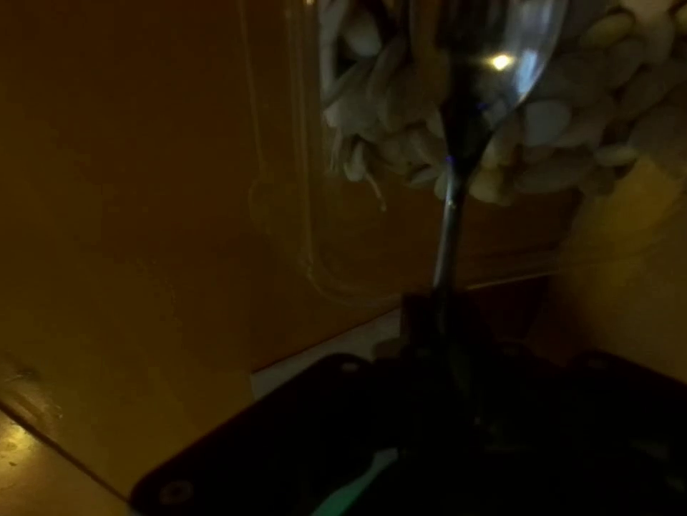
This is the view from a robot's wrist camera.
> From the camera, how far is the lunchbox seen at x=304, y=178?
A) 1.4 inches B) 8.2 inches C) 2.6 inches D) 4.6 inches
B) 8.2 inches
> is the table seen at x=120, y=236 further away than 10 inches from cam
A) No B) Yes
A) No
> Determine whether pixel x=659, y=139 or pixel x=303, y=353 is closer to the camera.
A) pixel x=303, y=353 B) pixel x=659, y=139
B) pixel x=659, y=139
> For this image, is pixel x=641, y=251 less than 10 inches away from the camera?
A) No B) Yes
B) Yes
> Give me the direct distance from pixel x=641, y=251 to the lunchbox seen at x=304, y=178.
A) 1.8 inches B) 5.6 inches C) 2.7 inches D) 3.9 inches
B) 5.6 inches
> Tell me which of pixel x=495, y=187 and pixel x=280, y=342 is more distant from the lens.
A) pixel x=280, y=342 B) pixel x=495, y=187
A) pixel x=280, y=342
> What's the distance from my viewpoint to pixel x=444, y=91?
A) 11.0 inches B) 5.7 inches
B) 5.7 inches
